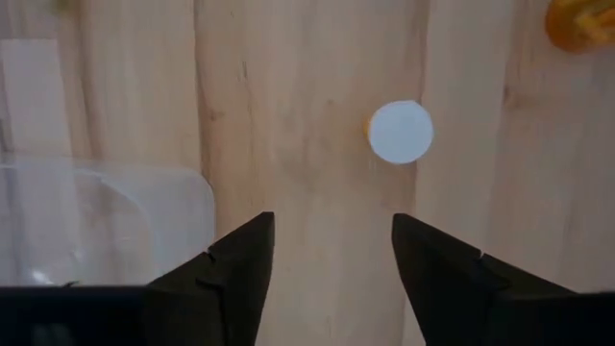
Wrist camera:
- If the white cap seen at (400, 131) is tapped gently on its right side as the camera sees it, so it shifts a bit, are the small amber bottle seen at (579, 18) and the white cap seen at (400, 131) further apart or closer together afterwards?
- Further apart.
- If a laser pointer held at the white cap seen at (400, 131) put its dot on the small amber bottle seen at (579, 18), in which direction across the image was it shining, right or left?
- Right.
- Cropping away the upper part of the picture bit by bit, which of the white cap seen at (400, 131) or the small amber bottle seen at (579, 18) is the last to remain?
- The white cap.
- Ranking the objects by how close they appear to the image's bottom edge, closest first, does the white cap seen at (400, 131) rank above the small amber bottle seen at (579, 18)?
- Yes.
